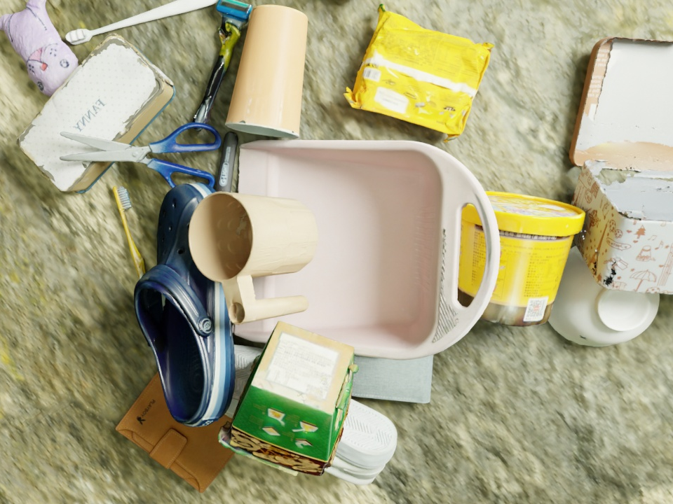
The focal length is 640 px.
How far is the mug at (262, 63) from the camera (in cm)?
66.6
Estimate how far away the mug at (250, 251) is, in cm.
62.4
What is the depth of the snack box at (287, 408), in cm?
62.5
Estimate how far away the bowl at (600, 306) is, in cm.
66.5
